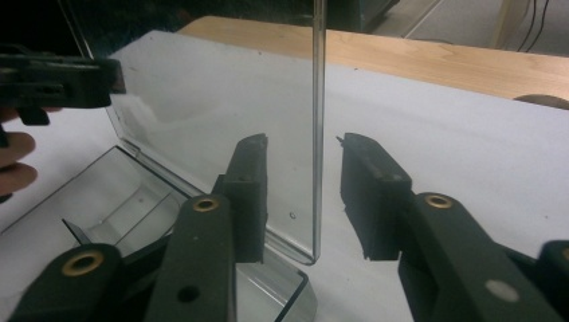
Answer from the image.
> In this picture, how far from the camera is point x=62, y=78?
Point x=62, y=78 sits about 17.0 centimeters away.
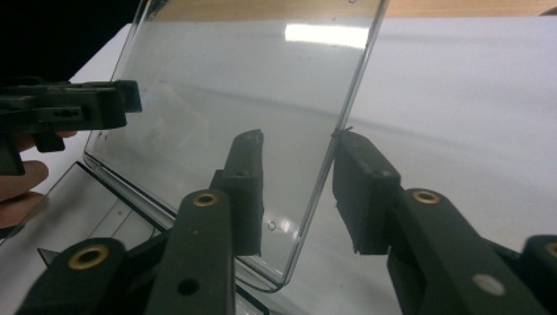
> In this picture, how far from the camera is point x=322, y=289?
Point x=322, y=289 sits about 13.0 centimeters away.
